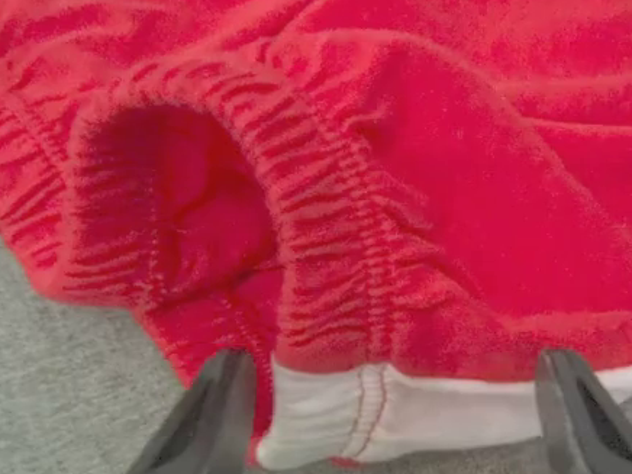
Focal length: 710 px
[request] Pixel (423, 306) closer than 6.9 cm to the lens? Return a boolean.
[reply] False
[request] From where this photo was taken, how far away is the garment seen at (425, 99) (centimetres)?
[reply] 14.9 cm.
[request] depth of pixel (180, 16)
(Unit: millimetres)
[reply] 184 mm.
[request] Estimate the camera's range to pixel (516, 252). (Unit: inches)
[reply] 5.9 in.
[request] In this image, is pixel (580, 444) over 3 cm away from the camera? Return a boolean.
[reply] True
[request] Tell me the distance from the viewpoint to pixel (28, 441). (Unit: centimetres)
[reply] 12.9 cm.
